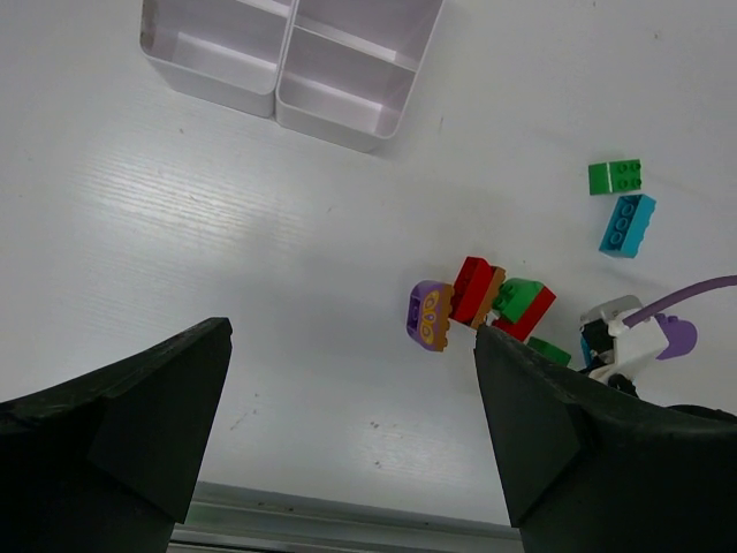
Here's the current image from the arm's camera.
Prompt: If horizontal pixel positions are counted from the image's left edge, is the teal brick located at [627, 224]'s value larger or smaller than the gripper's?
Response: larger

Prompt: For a narrow frame that holds only half the photo, right or left, which half should go in so the green brick located at [615, 176] is included?
Response: right

